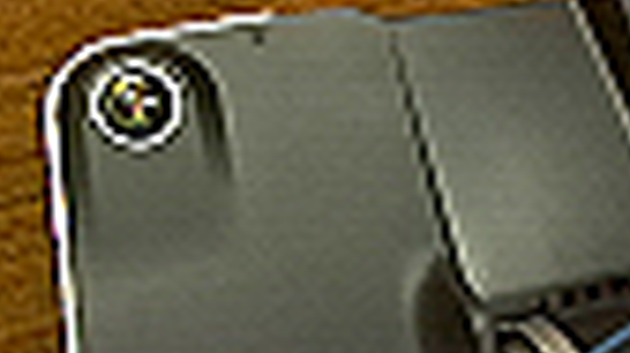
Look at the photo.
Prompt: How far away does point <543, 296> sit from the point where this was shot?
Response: 17.8 inches

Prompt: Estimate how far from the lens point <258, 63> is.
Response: 18.6 inches

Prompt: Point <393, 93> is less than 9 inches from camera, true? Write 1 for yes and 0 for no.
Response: 0

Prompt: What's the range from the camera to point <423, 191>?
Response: 17.7 inches

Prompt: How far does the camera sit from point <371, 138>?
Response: 18.1 inches

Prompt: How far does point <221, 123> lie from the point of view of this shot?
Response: 18.1 inches

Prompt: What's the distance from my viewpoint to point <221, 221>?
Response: 17.4 inches

